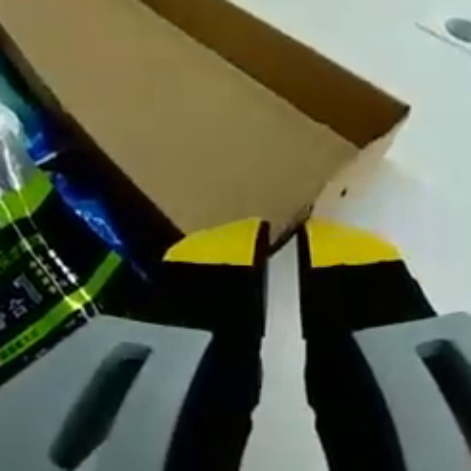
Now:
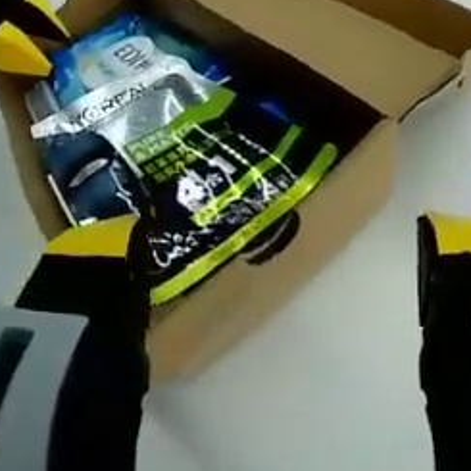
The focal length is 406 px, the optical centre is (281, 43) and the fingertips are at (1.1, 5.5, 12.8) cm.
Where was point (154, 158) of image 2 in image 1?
out of view
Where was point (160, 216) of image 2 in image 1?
out of view
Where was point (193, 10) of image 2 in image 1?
[22, 59]
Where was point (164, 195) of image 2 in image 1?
out of view
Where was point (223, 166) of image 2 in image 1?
[29, 290]
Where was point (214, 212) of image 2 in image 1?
[16, 352]
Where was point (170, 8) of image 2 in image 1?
[6, 46]
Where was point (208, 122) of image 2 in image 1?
[19, 221]
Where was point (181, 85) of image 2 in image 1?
out of view
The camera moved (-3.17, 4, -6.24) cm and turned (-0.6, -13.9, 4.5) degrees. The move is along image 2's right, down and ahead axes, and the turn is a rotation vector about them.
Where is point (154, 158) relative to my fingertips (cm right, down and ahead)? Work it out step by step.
In image 1: out of view, so can't triangulate
Depth ≈ 20.4 cm
Right of the camera ≈ -6.8 cm
Down from the camera ≈ 6.2 cm
From the fingertips = (right, down, depth) - fingertips = (-6.8, 6.2, 20.4) - (1.1, 5.5, 12.8) = (-7.9, 0.7, 7.6) cm
Is that point where the fingertips would close? no
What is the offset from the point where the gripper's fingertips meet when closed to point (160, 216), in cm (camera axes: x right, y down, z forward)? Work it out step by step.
In image 1: out of view, so can't triangulate
Depth ≈ 17.0 cm
Right of the camera ≈ -5.6 cm
Down from the camera ≈ 8.0 cm
From the fingertips = (right, down, depth) - fingertips = (-5.6, 8.0, 17.0) - (1.1, 5.5, 12.8) = (-6.7, 2.5, 4.2) cm
Is that point where the fingertips would close? no
